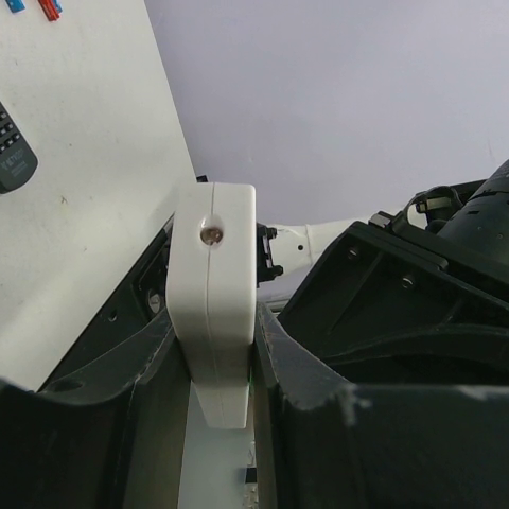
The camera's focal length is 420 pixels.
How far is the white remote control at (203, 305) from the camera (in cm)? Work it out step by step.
Real span ≈ 2.0 cm
Edges: (167, 305), (255, 305)
Apparent span = 255 − 167 = 88 px
Depth = focal length × real span / apparent span = 420 × 2.0 / 88 = 9.5 cm
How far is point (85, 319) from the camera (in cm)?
37.4
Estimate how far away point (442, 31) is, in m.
0.66
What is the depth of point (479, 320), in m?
0.17
